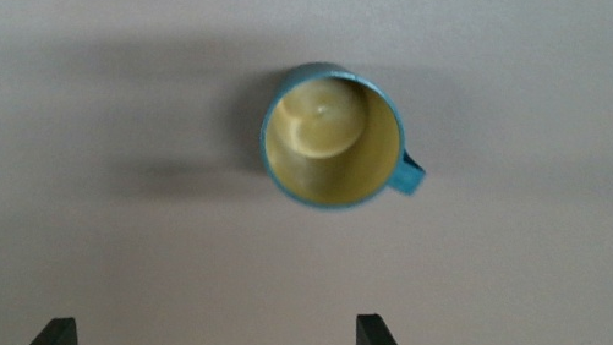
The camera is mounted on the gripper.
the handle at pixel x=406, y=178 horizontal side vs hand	right
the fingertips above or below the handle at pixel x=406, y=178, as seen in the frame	below
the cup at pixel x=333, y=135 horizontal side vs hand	right
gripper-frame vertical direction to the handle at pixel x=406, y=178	up
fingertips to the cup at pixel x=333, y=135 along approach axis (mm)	204
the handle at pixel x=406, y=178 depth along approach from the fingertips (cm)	14.2
